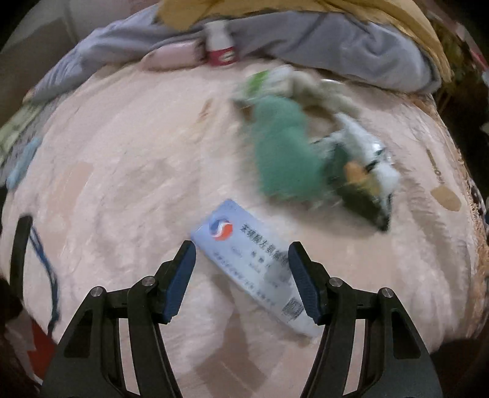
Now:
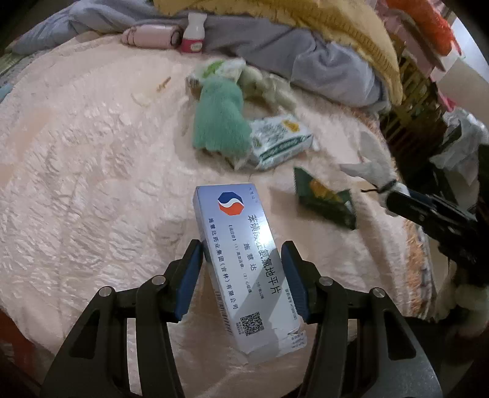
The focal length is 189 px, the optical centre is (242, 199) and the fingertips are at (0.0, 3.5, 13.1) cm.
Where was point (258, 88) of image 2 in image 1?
[313, 96]
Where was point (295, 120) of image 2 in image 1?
[364, 132]
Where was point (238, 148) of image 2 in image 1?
[316, 190]
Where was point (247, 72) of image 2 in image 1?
[297, 79]
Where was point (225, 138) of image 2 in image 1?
[299, 180]
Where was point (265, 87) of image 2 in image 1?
[322, 94]
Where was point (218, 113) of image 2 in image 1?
[282, 149]
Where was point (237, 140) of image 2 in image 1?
[312, 181]
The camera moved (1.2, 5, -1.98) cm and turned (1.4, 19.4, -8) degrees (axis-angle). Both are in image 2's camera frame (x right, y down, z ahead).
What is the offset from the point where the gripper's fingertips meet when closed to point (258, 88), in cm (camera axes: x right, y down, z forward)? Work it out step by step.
Match in image 1: (313, 96)
Lens distortion: too large to triangulate
Estimated depth ≈ 24.5 cm
Right of the camera ≈ 2.4 cm
Down from the camera ≈ -16.5 cm
From the fingertips = (right, down, depth) - fingertips = (2.4, -16.5, 24.5) - (0.0, 3.5, 13.1) = (2.4, -20.0, 11.4) cm
Between the fingers? no
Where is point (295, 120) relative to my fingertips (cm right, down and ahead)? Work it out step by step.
Match in image 1: (364, 132)
Lens distortion: noticeable, but triangulation still works here
Corrected for the turn = (364, 132) rotated by (-1.4, -19.4, 8) degrees = (293, 157)
Parallax in y = 157 - 120 = 37 px
Pixels from centre = 157 - 199 = -42 px
Depth = (focal length · move down - pixels from centre · move ahead) / parallax = (189 · 5 - (-42) · (-1.98)) / 37 = (945 - 83.16) / 37 = 861.84 / 37 = 23.3 cm
Right of the camera ≈ 7.2 cm
Down from the camera ≈ -10.6 cm
From the fingertips = (right, down, depth) - fingertips = (7.2, -10.6, 23.3) - (0.0, 3.5, 13.1) = (7.2, -14.1, 10.2) cm
Between the fingers? no
